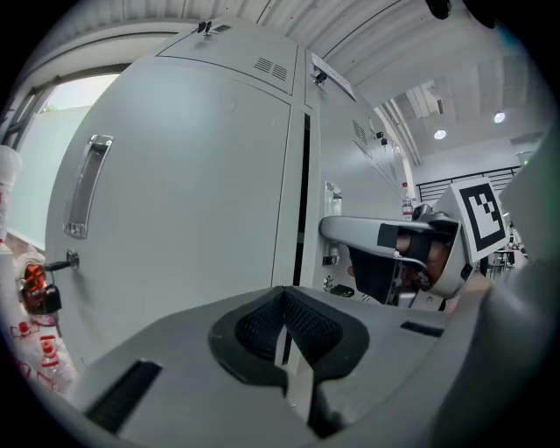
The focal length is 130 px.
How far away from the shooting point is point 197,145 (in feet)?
0.373

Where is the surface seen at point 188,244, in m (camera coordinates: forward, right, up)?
(0.107, -0.086, -0.020)

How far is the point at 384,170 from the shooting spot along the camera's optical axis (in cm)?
38.1

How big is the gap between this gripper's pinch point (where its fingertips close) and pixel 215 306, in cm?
6.3

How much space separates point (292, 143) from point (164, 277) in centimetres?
22.5

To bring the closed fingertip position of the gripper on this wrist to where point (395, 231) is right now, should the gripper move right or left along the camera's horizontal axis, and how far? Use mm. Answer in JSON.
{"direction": "right", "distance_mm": 85}

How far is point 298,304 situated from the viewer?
8.2 cm

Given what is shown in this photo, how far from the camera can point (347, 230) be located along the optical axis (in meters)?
0.116

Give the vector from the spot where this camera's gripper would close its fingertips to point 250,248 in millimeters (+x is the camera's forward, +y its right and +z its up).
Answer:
(27, -40, 27)

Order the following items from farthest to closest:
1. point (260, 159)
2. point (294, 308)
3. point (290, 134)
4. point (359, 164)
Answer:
point (359, 164), point (290, 134), point (260, 159), point (294, 308)

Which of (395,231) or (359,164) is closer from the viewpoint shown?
(395,231)

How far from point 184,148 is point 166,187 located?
0.045 meters

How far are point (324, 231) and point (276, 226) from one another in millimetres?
54

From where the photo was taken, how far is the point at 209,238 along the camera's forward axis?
117 millimetres

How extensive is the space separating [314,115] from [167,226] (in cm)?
29.1

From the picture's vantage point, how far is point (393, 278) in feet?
0.394

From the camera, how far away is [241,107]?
0.460ft

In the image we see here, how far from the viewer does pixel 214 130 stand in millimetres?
123

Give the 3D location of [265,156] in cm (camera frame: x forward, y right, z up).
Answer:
(15.3, -1.9, 8.3)

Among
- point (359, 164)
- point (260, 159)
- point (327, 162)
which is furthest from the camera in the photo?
point (359, 164)

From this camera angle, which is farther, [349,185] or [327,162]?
[349,185]

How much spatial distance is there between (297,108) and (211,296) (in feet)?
0.997

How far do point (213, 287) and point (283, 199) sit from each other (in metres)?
0.125

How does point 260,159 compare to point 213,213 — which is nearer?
point 213,213

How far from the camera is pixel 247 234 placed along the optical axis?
0.136 meters

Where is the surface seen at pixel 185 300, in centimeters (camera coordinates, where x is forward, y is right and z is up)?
(9.9, -9.2, -7.4)

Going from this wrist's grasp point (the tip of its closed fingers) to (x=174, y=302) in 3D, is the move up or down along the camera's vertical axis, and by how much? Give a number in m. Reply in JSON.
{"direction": "down", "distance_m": 0.022}
